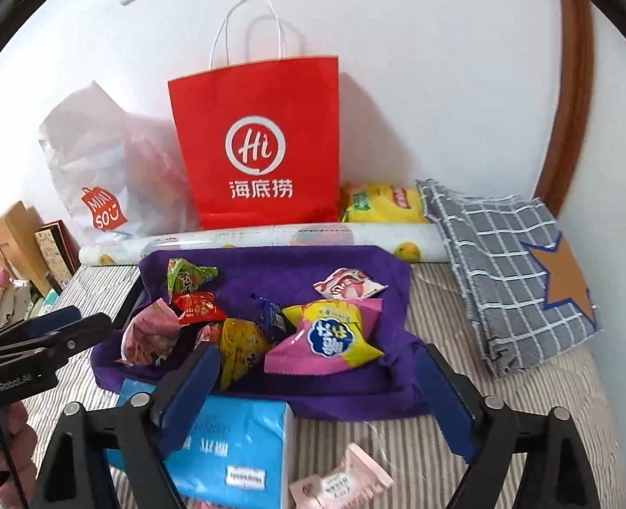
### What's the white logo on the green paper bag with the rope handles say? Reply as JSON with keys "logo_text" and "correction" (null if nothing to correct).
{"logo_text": "Hi 海底捞", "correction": "the paper bag is red, not green"}

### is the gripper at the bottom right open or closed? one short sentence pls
The gripper is open.

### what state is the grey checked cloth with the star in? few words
folded up

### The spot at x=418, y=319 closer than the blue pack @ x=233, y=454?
no

